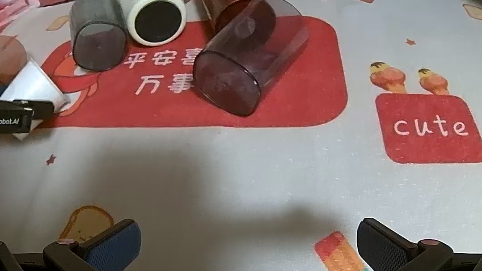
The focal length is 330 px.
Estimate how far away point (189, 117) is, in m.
0.281
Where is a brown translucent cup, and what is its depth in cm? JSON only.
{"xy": [253, 50], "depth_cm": 24.2}
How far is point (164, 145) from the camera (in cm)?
26.4
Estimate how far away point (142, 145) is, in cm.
26.7
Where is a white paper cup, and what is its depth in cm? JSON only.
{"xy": [31, 85], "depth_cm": 26.4}
